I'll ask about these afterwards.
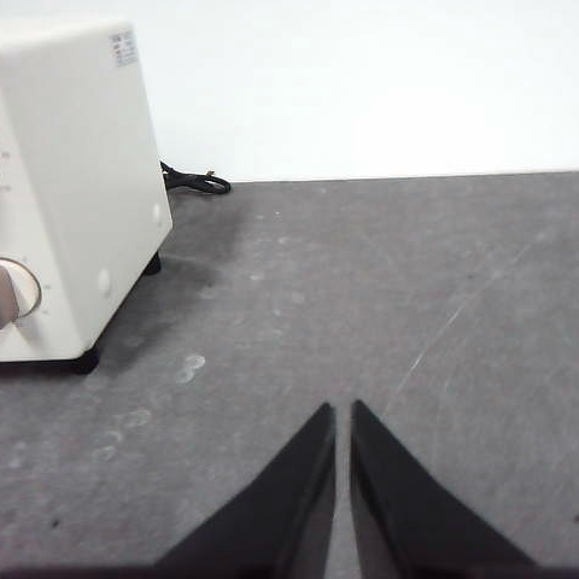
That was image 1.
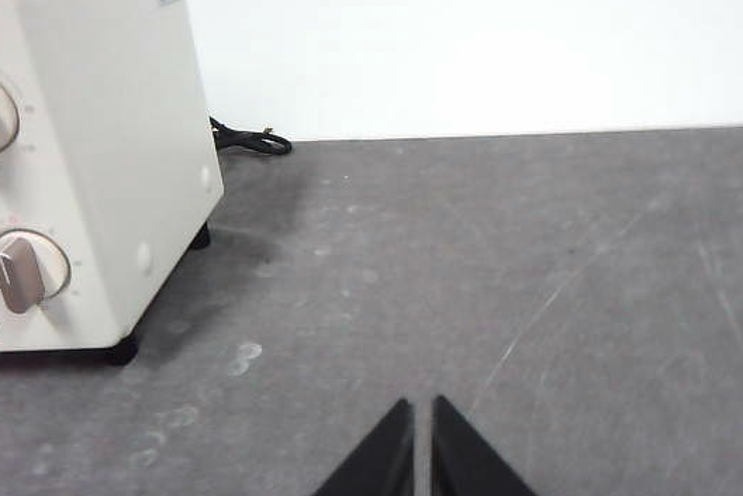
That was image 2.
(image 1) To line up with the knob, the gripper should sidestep left.
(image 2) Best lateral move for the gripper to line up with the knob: left.
